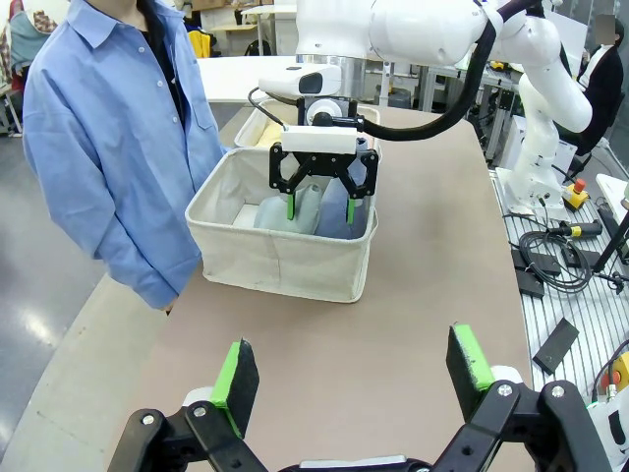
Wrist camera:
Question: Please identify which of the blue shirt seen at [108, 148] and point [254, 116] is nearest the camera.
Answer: The blue shirt seen at [108, 148] is closer.

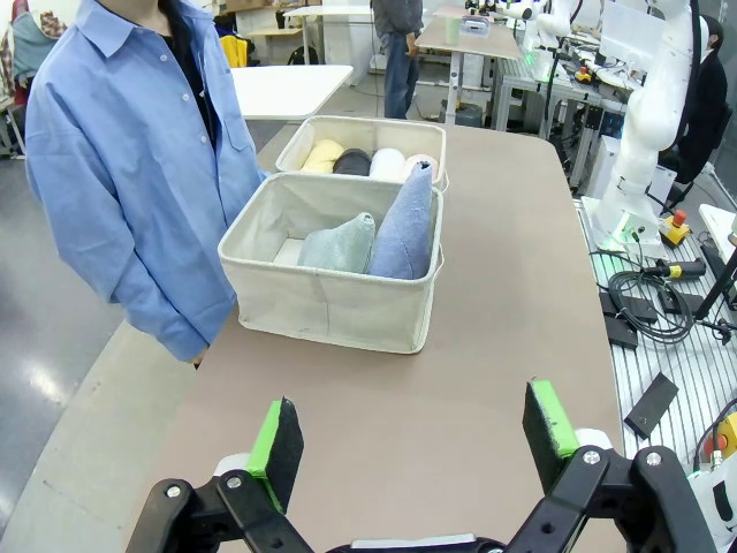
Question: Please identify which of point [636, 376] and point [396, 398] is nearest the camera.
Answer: Point [396, 398] is closer.

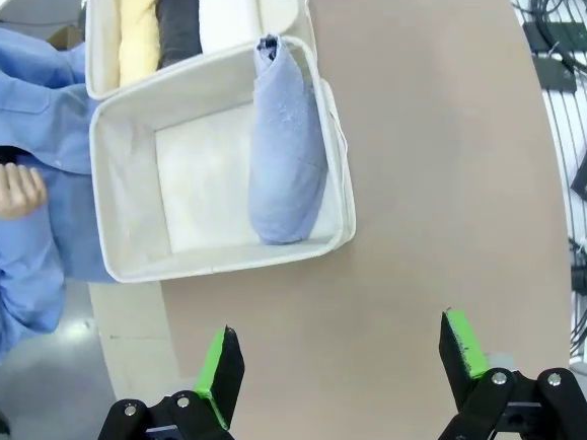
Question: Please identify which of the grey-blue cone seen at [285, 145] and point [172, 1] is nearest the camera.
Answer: The grey-blue cone seen at [285, 145] is closer.

